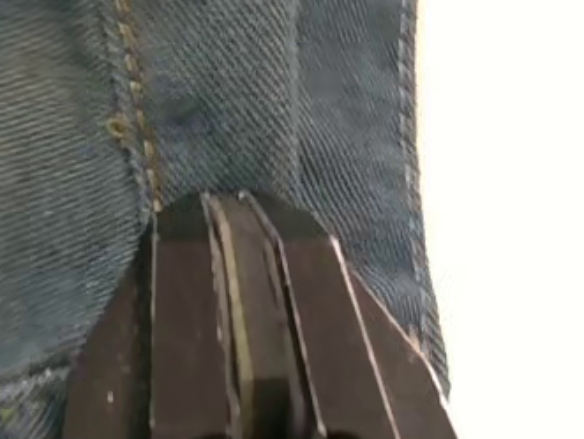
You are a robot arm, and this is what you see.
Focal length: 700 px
Q1. camera distance: pixel 422,260 less than pixel 207,290? Return a boolean.
A1. false

Q2. Do you think pixel 433,154 or pixel 299,258 is closer to the camera?
A2. pixel 299,258

Q3. Figure out whether pixel 244,122 or pixel 569,80 is nearer the camera.
A3. pixel 244,122

Q4. Straight-line distance, pixel 569,80 to pixel 207,290?
A4. 9.9 cm

